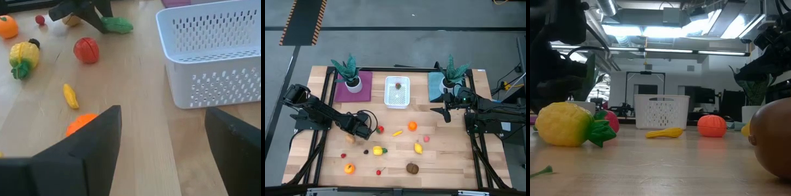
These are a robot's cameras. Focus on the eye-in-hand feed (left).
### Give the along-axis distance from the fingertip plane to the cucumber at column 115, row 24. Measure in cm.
38.8 cm.

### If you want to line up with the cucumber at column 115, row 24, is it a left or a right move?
Left.

